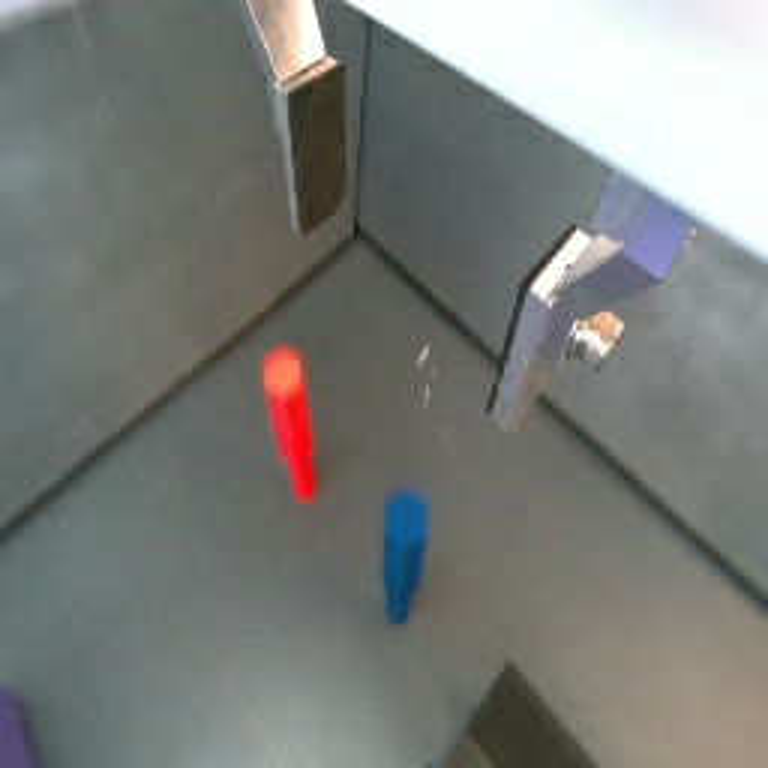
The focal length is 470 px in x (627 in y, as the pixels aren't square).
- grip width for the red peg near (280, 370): 0.020 meters
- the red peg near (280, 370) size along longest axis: 0.100 meters
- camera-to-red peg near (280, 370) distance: 0.251 meters
